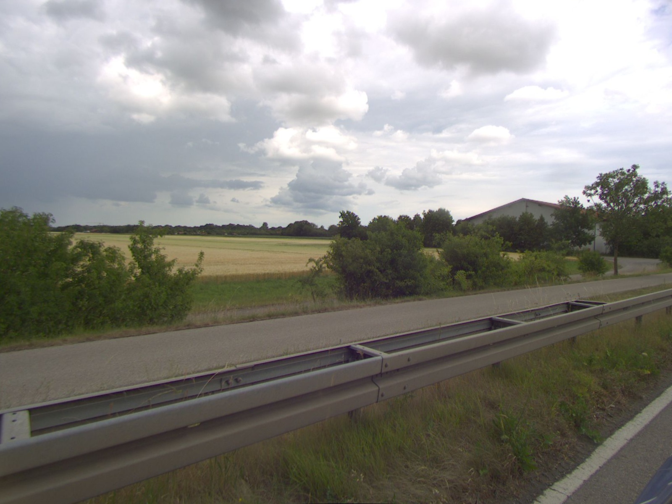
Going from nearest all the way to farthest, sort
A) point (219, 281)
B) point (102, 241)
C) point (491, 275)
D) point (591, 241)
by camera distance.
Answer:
point (102, 241), point (491, 275), point (219, 281), point (591, 241)

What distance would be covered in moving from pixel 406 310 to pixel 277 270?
1638cm

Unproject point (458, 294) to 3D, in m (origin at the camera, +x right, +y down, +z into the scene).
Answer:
(3.92, 1.31, 13.23)

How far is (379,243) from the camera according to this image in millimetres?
12936

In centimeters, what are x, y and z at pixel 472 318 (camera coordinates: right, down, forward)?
(284, 133, 857)

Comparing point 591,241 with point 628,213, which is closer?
point 628,213

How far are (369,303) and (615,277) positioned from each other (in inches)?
676

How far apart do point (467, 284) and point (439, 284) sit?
93 centimetres

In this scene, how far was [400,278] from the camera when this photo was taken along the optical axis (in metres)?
12.9

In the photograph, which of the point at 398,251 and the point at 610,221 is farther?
the point at 610,221

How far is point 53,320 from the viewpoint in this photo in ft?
24.8

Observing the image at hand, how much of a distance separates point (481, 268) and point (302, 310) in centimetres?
911

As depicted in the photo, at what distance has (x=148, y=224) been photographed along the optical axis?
353 inches

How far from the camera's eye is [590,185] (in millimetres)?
25976

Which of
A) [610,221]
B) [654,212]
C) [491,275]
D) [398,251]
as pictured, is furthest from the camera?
[610,221]

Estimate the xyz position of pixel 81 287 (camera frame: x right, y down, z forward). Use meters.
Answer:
(-4.84, 0.65, 8.16)

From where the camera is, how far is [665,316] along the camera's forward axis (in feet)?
25.1

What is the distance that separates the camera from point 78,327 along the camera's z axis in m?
7.46

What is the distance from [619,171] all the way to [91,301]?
29.8 meters

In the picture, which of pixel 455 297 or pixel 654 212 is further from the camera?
pixel 654 212

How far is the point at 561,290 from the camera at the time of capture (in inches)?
574

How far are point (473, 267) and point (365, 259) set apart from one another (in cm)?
546

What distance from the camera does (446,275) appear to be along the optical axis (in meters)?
14.3
